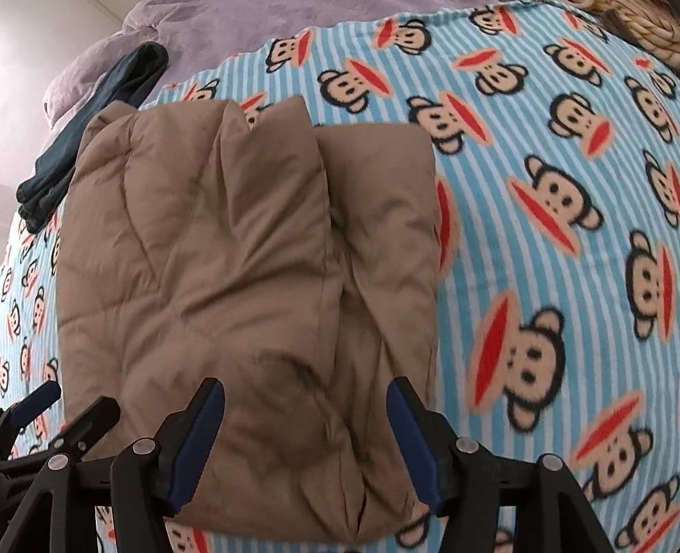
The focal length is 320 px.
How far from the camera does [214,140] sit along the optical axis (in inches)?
7.10

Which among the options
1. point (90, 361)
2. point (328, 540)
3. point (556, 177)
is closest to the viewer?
point (328, 540)

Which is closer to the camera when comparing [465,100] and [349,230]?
[349,230]

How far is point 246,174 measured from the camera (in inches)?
6.74

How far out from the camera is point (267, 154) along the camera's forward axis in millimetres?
175

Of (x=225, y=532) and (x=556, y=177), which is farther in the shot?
(x=556, y=177)

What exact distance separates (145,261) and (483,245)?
233 millimetres

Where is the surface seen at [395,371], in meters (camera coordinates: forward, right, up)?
(0.146, 0.027, -0.045)

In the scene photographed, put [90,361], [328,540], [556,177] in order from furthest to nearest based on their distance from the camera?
[556,177] → [90,361] → [328,540]

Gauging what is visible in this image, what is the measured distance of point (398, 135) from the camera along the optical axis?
0.606 ft

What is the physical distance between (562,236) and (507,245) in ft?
0.172

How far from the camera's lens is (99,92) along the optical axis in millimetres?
434

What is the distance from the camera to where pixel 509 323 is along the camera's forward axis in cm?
19.4

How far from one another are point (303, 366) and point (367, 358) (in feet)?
0.109

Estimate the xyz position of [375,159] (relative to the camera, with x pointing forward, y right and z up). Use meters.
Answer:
(0.181, 0.023, 0.071)

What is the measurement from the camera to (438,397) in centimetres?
19.3

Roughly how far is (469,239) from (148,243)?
0.223 m

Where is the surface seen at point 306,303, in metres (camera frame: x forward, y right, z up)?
(0.150, -0.016, -0.013)

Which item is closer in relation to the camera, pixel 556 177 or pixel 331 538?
pixel 331 538

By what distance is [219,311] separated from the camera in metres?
0.153

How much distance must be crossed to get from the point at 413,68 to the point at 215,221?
27.4cm

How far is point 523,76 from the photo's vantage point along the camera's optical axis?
0.252m

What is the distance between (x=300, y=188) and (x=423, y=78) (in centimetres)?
22.6
